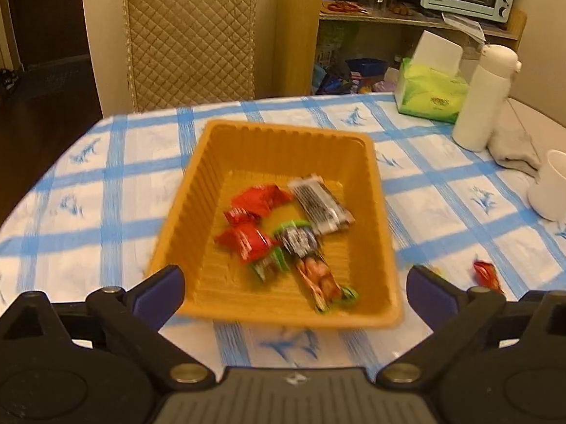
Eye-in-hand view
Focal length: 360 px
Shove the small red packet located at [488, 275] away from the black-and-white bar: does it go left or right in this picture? right
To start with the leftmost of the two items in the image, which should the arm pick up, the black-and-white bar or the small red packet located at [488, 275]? the black-and-white bar
